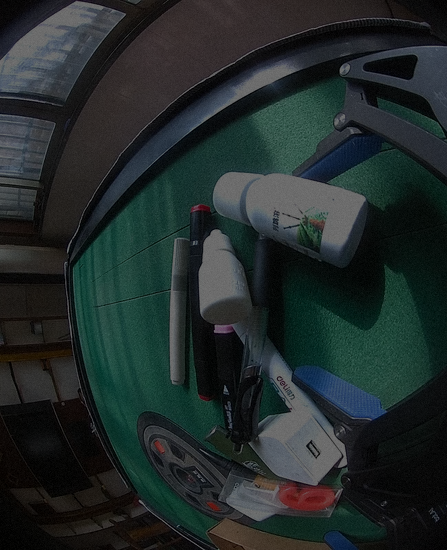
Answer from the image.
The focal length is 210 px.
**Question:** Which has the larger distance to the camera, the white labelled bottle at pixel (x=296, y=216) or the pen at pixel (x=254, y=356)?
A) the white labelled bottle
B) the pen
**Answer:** B

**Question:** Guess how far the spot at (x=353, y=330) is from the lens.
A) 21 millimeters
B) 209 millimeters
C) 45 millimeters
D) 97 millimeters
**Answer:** D

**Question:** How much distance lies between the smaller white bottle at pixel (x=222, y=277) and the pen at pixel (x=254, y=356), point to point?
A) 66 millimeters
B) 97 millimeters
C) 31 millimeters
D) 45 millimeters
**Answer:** D

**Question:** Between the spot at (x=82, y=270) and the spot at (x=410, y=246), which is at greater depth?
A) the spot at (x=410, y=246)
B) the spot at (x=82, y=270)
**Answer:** B

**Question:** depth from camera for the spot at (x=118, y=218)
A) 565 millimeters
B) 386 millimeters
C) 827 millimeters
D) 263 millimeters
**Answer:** D

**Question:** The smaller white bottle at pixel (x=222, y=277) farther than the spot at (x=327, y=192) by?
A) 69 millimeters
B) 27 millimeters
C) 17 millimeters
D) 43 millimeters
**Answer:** B

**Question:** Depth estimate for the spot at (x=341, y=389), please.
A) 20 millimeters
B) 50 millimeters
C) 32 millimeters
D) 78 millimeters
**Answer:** D

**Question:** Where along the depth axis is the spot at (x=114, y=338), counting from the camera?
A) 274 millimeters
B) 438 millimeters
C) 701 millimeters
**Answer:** A

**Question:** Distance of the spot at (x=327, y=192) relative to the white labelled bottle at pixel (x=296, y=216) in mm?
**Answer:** 17 millimeters.

